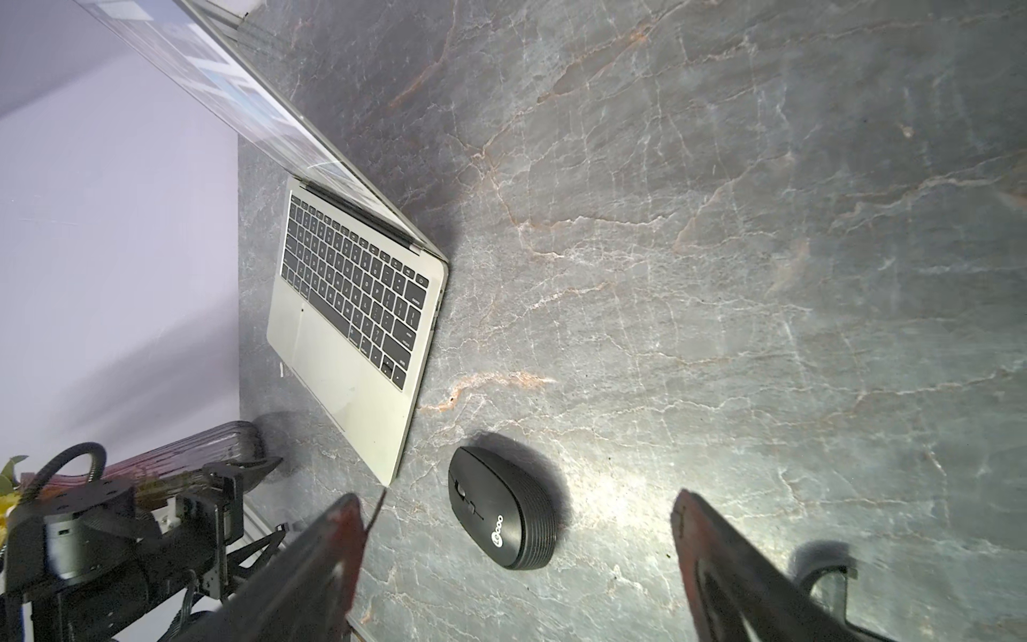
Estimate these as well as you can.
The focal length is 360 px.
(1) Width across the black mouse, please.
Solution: 6.0 cm.
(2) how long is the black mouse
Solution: 9.4 cm.
